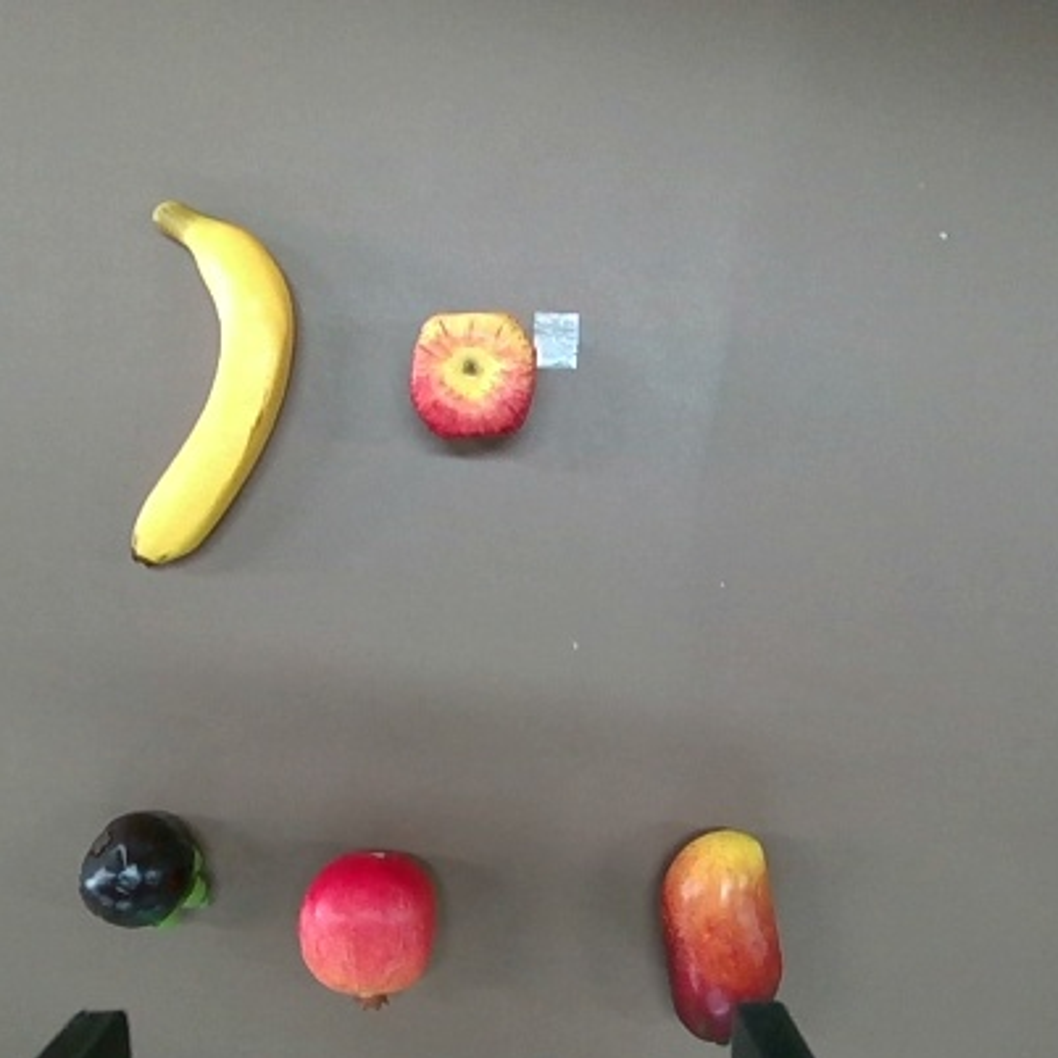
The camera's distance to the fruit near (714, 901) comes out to 22 inches.
